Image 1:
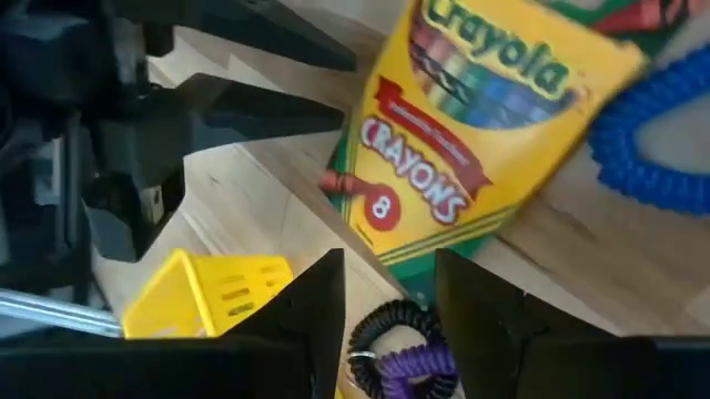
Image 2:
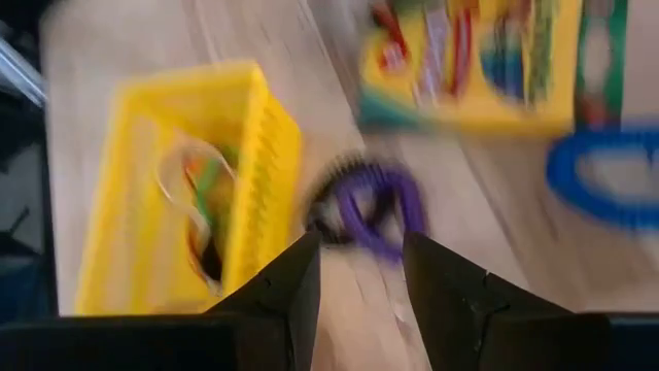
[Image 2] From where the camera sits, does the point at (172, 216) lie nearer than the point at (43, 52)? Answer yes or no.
Yes
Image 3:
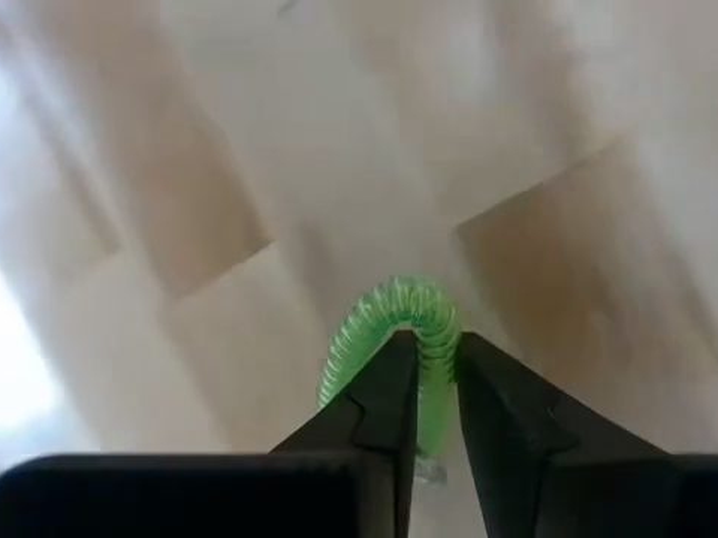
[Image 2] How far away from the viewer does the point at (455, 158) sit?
17 cm
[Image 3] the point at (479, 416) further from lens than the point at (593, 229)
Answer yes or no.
No
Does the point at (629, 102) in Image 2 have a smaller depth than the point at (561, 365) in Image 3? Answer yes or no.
No
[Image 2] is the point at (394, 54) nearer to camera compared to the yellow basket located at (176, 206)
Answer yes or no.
Yes
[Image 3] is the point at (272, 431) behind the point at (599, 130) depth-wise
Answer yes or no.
Yes
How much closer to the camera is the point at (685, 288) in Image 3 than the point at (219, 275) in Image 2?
10 cm
